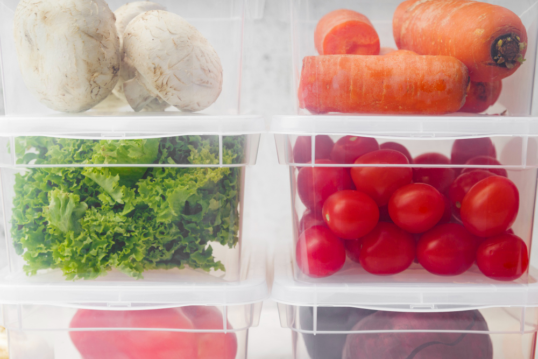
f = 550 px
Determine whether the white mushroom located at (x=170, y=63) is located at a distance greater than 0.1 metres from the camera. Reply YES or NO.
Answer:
YES
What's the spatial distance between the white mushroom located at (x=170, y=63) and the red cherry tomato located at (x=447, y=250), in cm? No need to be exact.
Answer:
18 centimetres
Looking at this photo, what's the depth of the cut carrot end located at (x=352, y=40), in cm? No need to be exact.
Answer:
31 centimetres
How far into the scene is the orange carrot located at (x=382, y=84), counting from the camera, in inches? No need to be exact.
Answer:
12 inches
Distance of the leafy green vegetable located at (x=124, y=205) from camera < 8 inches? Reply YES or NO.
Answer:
NO
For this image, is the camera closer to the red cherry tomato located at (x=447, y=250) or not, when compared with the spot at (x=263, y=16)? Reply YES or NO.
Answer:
YES
